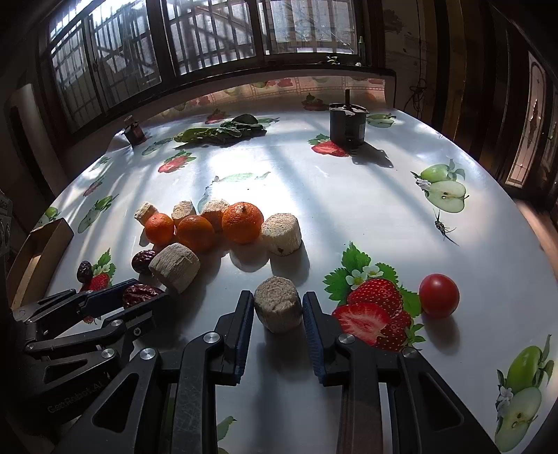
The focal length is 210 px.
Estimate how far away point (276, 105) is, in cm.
48.2
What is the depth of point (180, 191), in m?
0.255
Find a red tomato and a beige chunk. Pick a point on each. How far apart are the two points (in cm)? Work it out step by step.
Red tomato: at (438, 292), depth: about 10.4 cm
Beige chunk: at (278, 306), depth: about 10.9 cm
Difference in the image plane: about 10.3 cm
Depth difference = 10.9 - 10.4 = 0.5 cm
Distance = sqrt(difference in the image plane^2 + depth difference^2) = sqrt(10.3^2 + 0.5^2) = 10.3 cm
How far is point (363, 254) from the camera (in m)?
0.160
